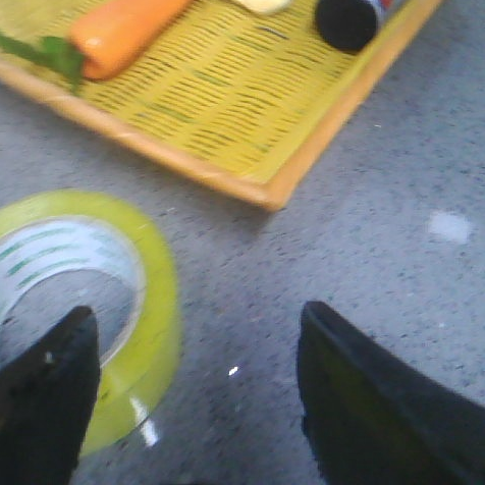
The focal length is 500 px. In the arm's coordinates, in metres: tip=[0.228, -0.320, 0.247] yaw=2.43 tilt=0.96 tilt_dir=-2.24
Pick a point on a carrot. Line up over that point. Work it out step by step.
Carrot: pixel (113, 34)
Going straight down, the gripper lands at: (198, 458)
Error right in the picture ≈ -0.056 m
Error up in the picture ≈ 0.240 m
Picture right, in the arm's axes = (cos(yaw), sin(yaw)) = (cos(2.43), sin(2.43)) = (-0.757, 0.653)
Picture up, in the arm's axes = (-sin(yaw), cos(yaw)) = (-0.653, -0.757)
Move = error right × picture right + error up × picture up = -0.056 × (-0.757, 0.653) + 0.240 × (-0.653, -0.757) = (-0.114, -0.218) m
Target = tip + move = (0.228, -0.320) + (-0.114, -0.218) = (0.114, -0.538) m
Distance to move = √((-0.114)² + (-0.218)²) = 0.246 m
Lined up to begin with (within 0.02 m)? 0.246 ≥ 0.02, so no
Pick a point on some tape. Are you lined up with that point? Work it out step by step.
Tape: pixel (49, 234)
Going straight down, the gripper lands at: (198, 458)
Error right in the picture ≈ -0.073 m
Error up in the picture ≈ 0.093 m
Picture right, in the arm's axes = (cos(yaw), sin(yaw)) = (cos(2.43), sin(2.43)) = (-0.757, 0.653)
Picture up, in the arm's axes = (-sin(yaw), cos(yaw)) = (-0.653, -0.757)
Move = error right × picture right + error up × picture up = -0.073 × (-0.757, 0.653) + 0.093 × (-0.653, -0.757) = (-0.005, -0.118) m
Target = tip + move = (0.228, -0.320) + (-0.005, -0.118) = (0.223, -0.438) m
Distance to move = √((-0.005)² + (-0.118)²) = 0.118 m
Lined up (within 0.02 m)? 0.118 ≥ 0.02, so no
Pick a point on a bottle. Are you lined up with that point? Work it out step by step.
Bottle: pixel (348, 20)
Going straight down, the gripper lands at: (198, 458)
Error right in the picture ≈ 0.098 m
Error up in the picture ≈ 0.264 m
Picture right, in the arm's axes = (cos(yaw), sin(yaw)) = (cos(2.43), sin(2.43)) = (-0.757, 0.653)
Picture up, in the arm's axes = (-sin(yaw), cos(yaw)) = (-0.653, -0.757)
Move = error right × picture right + error up × picture up = 0.098 × (-0.757, 0.653) + 0.264 × (-0.653, -0.757) = (-0.247, -0.136) m
Target = tip + move = (0.228, -0.320) + (-0.247, -0.136) = (-0.019, -0.456) m
Distance to move = √((-0.247)² + (-0.136)²) = 0.282 m
Lined up (within 0.02 m)? 0.282 ≥ 0.02, so no
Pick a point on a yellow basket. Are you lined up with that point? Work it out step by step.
Yellow basket: pixel (235, 102)
Going straight down, the gripper lands at: (198, 458)
Error right in the picture ≈ 0.023 m
Error up in the picture ≈ 0.215 m
Picture right, in the arm's axes = (cos(yaw), sin(yaw)) = (cos(2.43), sin(2.43)) = (-0.757, 0.653)
Picture up, in the arm's axes = (-sin(yaw), cos(yaw)) = (-0.653, -0.757)
Move = error right × picture right + error up × picture up = 0.023 × (-0.757, 0.653) + 0.215 × (-0.653, -0.757) = (-0.158, -0.148) m
Target = tip + move = (0.228, -0.320) + (-0.158, -0.148) = (0.070, -0.468) m
Distance to move = √((-0.158)² + (-0.148)²) = 0.216 m
Lined up (within 0.02 m)? 0.216 ≥ 0.02, so no
